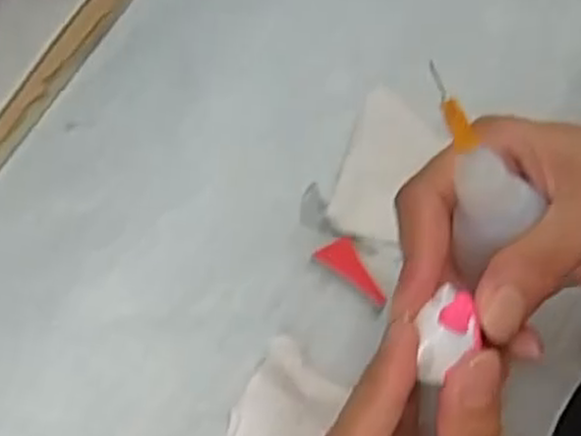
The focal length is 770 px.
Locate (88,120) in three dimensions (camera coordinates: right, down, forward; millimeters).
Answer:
(-93, -45, 358)

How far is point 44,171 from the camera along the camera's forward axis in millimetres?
348

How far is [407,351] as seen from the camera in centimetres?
21.0

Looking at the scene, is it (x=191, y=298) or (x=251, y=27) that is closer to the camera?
(x=191, y=298)

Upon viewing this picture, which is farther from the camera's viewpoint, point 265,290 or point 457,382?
point 265,290

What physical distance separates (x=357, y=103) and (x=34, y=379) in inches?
7.18

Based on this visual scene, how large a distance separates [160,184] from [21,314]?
8.1cm

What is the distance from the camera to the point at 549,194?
0.23 m

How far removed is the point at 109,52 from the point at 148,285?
0.12 metres

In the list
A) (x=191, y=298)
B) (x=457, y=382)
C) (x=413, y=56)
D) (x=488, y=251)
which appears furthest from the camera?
(x=413, y=56)

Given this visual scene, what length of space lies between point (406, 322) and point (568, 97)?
204 mm

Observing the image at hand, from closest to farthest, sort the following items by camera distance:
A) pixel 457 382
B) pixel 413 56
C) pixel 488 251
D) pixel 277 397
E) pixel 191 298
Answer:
pixel 457 382
pixel 488 251
pixel 277 397
pixel 191 298
pixel 413 56

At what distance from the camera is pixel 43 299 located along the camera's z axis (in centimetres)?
32.2

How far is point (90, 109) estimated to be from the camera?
36.0 centimetres

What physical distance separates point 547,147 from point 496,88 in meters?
0.14

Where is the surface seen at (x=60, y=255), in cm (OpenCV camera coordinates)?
(-9.9, 1.6, 33.2)

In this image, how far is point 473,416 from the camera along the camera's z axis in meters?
0.21

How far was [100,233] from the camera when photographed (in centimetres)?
33.5

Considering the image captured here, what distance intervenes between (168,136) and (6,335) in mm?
113

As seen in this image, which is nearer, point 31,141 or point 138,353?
point 138,353

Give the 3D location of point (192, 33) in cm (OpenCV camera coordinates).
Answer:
(-4.8, -9.1, 38.2)

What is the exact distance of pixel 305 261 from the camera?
1.065ft

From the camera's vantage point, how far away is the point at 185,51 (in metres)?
0.38
